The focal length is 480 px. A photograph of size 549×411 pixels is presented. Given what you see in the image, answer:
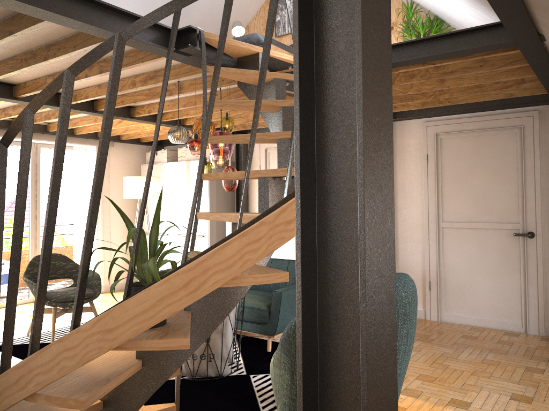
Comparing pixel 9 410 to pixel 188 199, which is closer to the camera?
pixel 9 410

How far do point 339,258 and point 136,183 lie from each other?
17.3 ft

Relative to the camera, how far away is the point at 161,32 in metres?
3.00

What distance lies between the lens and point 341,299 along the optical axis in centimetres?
87

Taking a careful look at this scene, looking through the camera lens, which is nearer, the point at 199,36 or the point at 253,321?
the point at 199,36

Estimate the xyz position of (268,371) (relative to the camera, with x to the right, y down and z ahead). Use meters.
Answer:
(-0.05, 1.53, 3.88)

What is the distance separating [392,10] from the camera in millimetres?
5801

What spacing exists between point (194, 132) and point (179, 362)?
239cm

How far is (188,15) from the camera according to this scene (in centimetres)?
639

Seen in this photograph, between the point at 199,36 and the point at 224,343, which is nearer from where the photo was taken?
the point at 199,36

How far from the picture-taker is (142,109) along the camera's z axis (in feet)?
17.6

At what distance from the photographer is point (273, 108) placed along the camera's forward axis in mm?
2986

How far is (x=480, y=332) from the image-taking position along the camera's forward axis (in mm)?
4956

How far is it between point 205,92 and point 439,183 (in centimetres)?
348

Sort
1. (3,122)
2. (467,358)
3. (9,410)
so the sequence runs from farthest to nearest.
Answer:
(3,122) → (467,358) → (9,410)

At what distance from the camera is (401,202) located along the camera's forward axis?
5.74 m

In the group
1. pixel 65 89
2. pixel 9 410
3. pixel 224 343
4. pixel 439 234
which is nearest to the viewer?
pixel 65 89

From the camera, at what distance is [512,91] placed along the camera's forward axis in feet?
15.0

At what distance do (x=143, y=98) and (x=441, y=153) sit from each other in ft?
11.0

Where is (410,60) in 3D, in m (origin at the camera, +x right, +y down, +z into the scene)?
(0.94, -0.86, 3.29)

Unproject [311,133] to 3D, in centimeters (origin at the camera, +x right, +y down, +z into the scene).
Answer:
(7, -10, 90)

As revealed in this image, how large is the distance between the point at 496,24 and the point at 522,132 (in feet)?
7.75

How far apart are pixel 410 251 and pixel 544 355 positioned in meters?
1.78
